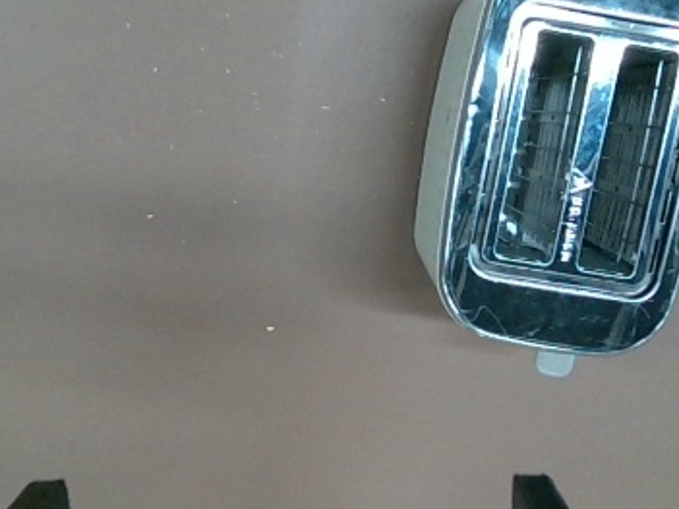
Let me know the depth of point (536,502). I need it in inches.
Answer: 5.4 in
please estimate depth for the toaster at pixel (579,167)
I need it in inches.
Answer: 17.7 in
What is the Euclidean distance between point (581,490) and the toaster at pixel (579,167) (inches)?
Answer: 14.2 in
From where this photo was taken, how far away is point (581,490) (inches)?
Answer: 26.9 in
Point (594,374) is how far from the camera (inches)?
Answer: 26.0 in
Estimate the true distance between point (227,57) and point (142,122). I need it in inches.
Answer: 3.6 in
